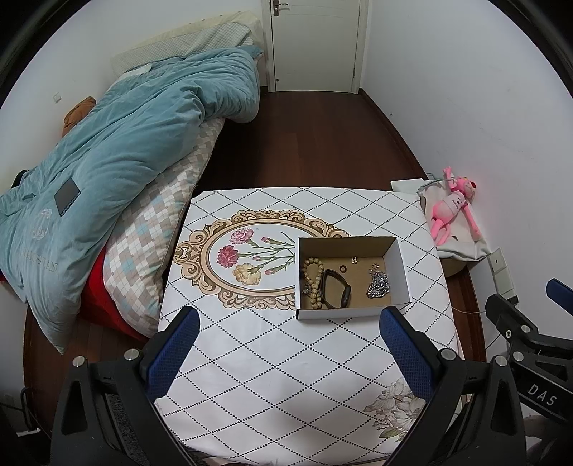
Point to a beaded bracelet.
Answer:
(311,278)

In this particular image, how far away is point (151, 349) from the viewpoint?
0.069m

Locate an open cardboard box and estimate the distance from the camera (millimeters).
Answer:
(401, 272), 325 millimeters

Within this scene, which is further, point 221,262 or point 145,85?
point 145,85

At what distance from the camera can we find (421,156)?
1070 millimetres

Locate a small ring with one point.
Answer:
[343, 268]

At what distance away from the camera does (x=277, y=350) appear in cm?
32.6

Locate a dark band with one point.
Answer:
[337,289]

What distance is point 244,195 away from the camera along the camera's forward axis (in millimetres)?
496

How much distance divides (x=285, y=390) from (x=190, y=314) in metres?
0.278

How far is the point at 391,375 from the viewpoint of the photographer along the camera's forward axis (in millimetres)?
292

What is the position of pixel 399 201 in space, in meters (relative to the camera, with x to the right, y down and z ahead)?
(0.270, -0.103, 0.483)

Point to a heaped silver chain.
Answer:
[378, 285]

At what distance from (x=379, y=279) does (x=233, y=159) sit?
3.781 ft

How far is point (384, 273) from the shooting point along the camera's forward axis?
386mm

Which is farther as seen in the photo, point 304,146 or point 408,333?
point 304,146

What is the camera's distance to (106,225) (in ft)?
1.171

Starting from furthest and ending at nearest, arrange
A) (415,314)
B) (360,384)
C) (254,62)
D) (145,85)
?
1. (254,62)
2. (145,85)
3. (415,314)
4. (360,384)

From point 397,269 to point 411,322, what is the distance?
10.7 centimetres

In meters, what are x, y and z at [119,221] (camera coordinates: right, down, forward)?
(-0.406, -0.053, 0.411)

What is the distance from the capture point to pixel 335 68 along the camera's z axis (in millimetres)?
1610

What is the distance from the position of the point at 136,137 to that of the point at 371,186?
1.095 meters

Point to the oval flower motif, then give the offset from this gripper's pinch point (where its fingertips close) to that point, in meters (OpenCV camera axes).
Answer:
(247, 257), offset (-0.078, -0.007, 0.284)
